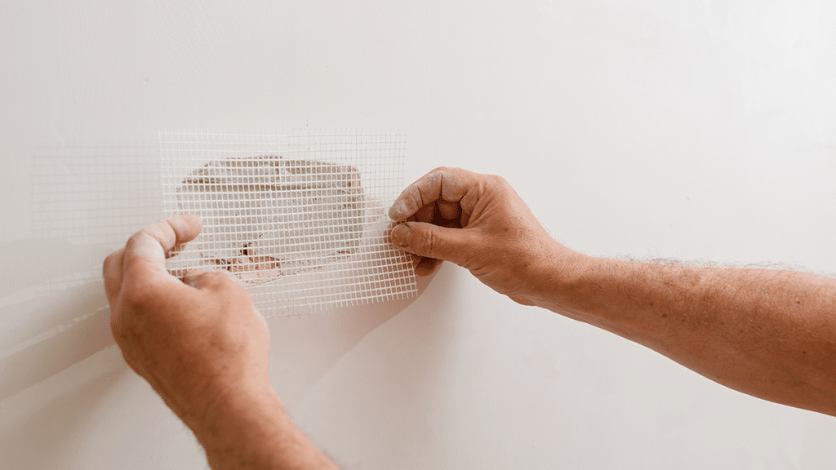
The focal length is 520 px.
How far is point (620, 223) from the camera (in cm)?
40.7
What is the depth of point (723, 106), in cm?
43.2
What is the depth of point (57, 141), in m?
0.299
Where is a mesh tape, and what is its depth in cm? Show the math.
Location: (290, 215)
Endpoints: (162, 175), (408, 255)
Size in the image = √((408 - 162)² + (255 - 175)²) = 259 px
True size ≈ 16.5 cm
Depth = focal length × true size / size in the image = 520 × 16.5 / 259 = 33.1 cm
